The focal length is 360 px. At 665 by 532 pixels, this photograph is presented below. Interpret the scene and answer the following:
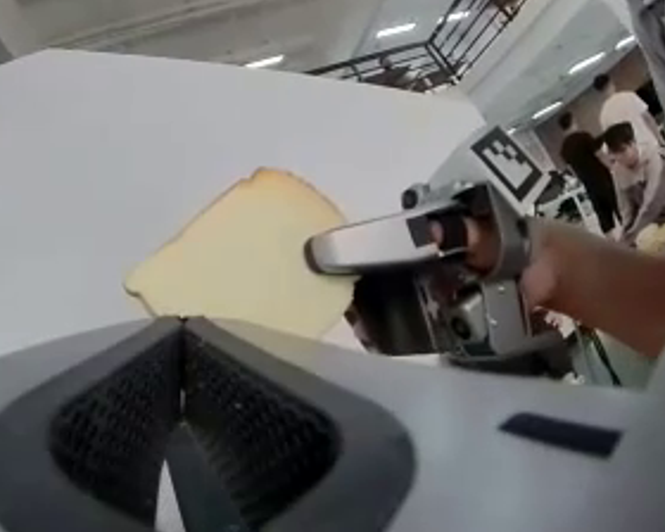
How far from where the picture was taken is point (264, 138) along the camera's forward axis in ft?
7.871

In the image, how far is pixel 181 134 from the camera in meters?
2.189

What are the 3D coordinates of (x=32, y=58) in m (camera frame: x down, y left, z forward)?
(-1.559, 2.258, 1.792)

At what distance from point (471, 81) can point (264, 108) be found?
4121 millimetres

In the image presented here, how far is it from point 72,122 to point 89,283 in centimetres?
118.5

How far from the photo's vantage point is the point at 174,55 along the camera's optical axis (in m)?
5.728

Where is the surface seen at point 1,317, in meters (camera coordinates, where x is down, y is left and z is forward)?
(0.479, 1.912, 1.641)

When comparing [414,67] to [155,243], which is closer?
[155,243]

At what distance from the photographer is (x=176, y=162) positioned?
7.078ft

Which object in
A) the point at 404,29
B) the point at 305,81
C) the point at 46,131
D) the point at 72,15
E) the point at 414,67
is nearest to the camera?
the point at 46,131

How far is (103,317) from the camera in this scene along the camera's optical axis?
6.237ft

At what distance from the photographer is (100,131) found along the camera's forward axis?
1976 mm

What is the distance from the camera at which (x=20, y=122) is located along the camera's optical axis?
68.82 inches

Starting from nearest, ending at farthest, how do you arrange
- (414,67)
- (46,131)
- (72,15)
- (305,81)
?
1. (46,131)
2. (305,81)
3. (72,15)
4. (414,67)

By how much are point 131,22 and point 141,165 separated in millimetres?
4509

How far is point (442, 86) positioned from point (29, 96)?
596.8 cm

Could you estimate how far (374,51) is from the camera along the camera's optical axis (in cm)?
822.1

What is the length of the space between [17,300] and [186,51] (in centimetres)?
613.9

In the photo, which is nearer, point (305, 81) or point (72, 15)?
point (305, 81)

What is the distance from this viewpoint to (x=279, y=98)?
8.129ft

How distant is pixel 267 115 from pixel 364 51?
7.259m

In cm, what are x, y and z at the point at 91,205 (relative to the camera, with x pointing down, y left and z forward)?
(-31.7, 149.0, 192.2)

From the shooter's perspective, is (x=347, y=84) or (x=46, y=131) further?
(x=347, y=84)
